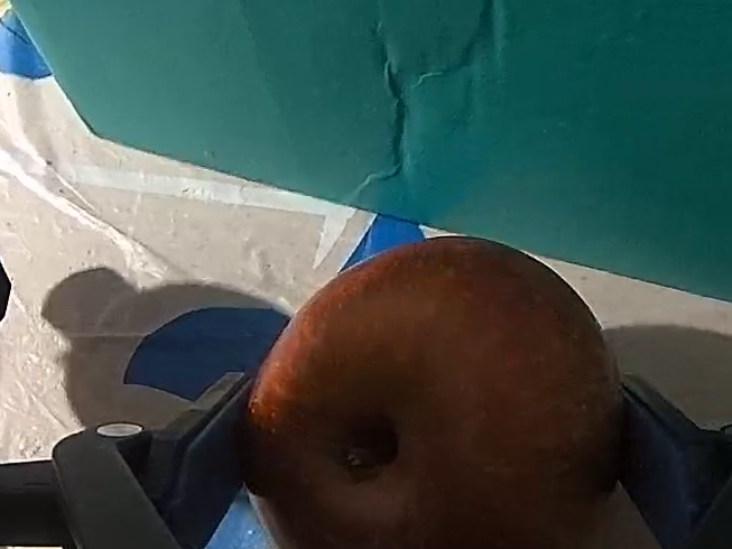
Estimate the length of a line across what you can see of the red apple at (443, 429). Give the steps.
Real size ~ 5.6 cm
Endpoints: (241, 429), (621, 429)
Size in pixels = 621 - 241 = 380 px
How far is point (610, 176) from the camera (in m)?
0.161
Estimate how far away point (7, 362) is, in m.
0.193
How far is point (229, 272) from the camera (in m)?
0.203
